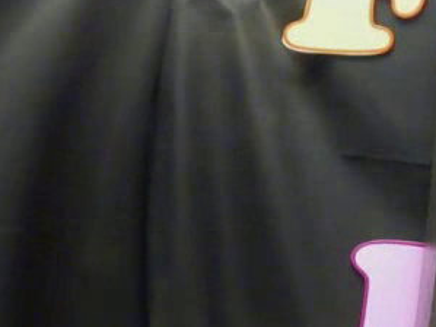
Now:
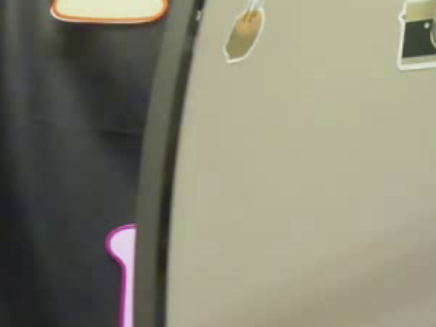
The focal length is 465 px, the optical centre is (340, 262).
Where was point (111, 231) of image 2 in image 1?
[357, 245]
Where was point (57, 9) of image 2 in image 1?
[288, 39]
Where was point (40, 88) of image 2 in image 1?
[283, 113]
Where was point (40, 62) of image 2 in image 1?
[280, 88]
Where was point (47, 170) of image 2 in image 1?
[296, 189]
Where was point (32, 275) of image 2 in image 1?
[280, 282]
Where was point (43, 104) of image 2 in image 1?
[287, 129]
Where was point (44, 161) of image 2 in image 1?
[293, 181]
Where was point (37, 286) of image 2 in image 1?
[284, 292]
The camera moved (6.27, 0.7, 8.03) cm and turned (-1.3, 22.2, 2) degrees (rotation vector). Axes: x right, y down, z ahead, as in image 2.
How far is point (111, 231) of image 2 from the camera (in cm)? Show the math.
Match in image 1: (357, 245)
Lens distortion: too large to triangulate
Depth ≈ 52.1 cm
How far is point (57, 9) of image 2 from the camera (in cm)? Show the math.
Match in image 1: (288, 39)
Lens distortion: too large to triangulate
Depth ≈ 45.5 cm
